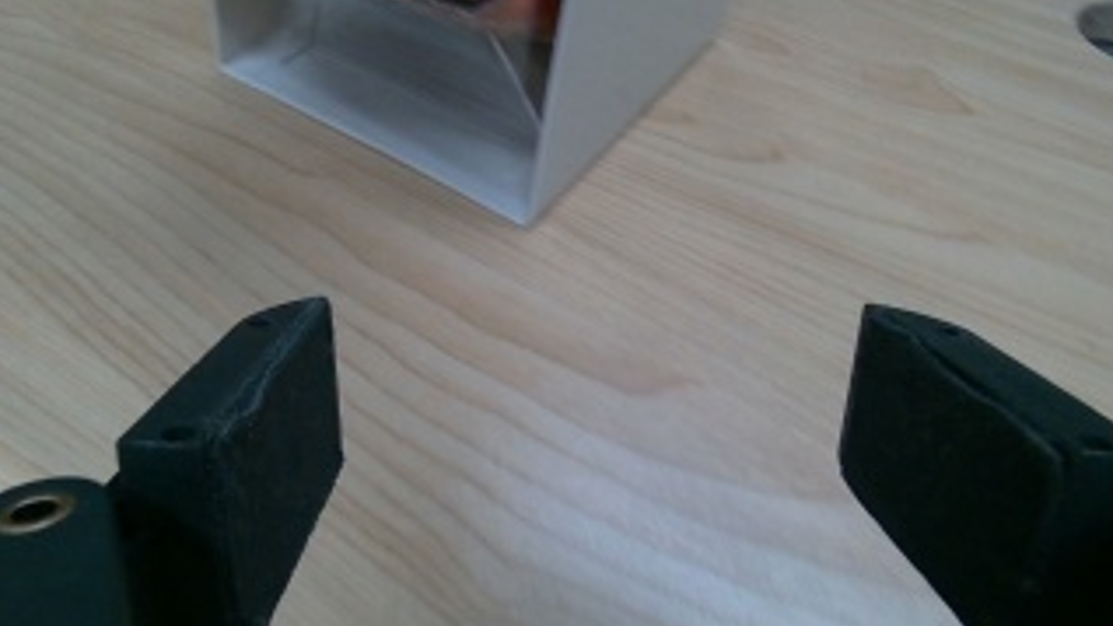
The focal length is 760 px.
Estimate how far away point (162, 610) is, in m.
0.07
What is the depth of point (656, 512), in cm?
17.5
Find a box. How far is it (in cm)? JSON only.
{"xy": [495, 106], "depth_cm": 25.9}
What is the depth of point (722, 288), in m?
0.21
